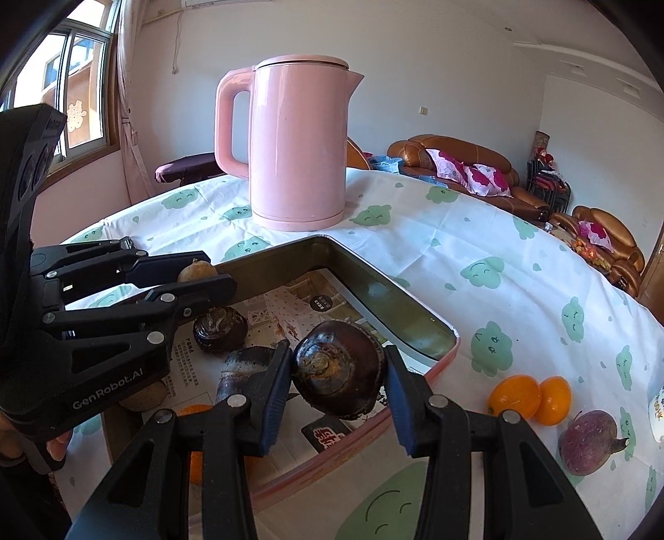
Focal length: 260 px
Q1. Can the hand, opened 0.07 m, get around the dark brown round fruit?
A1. Yes

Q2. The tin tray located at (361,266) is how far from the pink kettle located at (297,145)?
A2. 0.178 m

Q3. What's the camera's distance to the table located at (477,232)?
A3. 0.300 m

